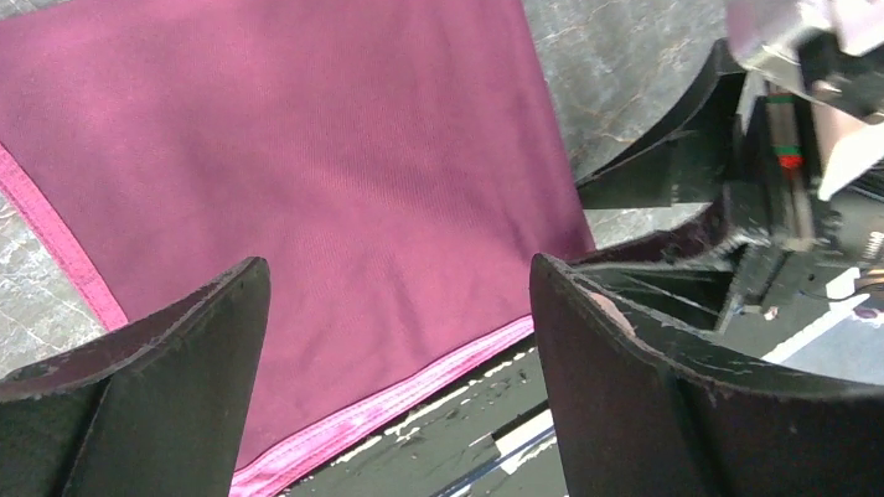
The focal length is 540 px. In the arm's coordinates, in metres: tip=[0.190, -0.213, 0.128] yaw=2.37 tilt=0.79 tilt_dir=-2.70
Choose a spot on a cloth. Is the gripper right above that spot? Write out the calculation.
Cloth: pixel (277, 105)
Going straight down, the gripper lands at: (317, 204)
Error right in the picture ≈ -0.018 m
Error up in the picture ≈ 0.047 m
Picture right, in the arm's axes = (cos(yaw), sin(yaw)) = (cos(2.37), sin(2.37)) = (-0.717, 0.697)
Picture up, in the arm's axes = (-sin(yaw), cos(yaw)) = (-0.697, -0.717)
Move = error right × picture right + error up × picture up = -0.018 × (-0.717, 0.697) + 0.047 × (-0.697, -0.717) = (-0.020, -0.046) m
New position = tip + move = (0.190, -0.213) + (-0.020, -0.046) = (0.170, -0.259) m
Length of the move = √((-0.020)² + (-0.046)²) = 0.050 m
Lined up (within 0.02 m)? 0.050 ≥ 0.02, so no
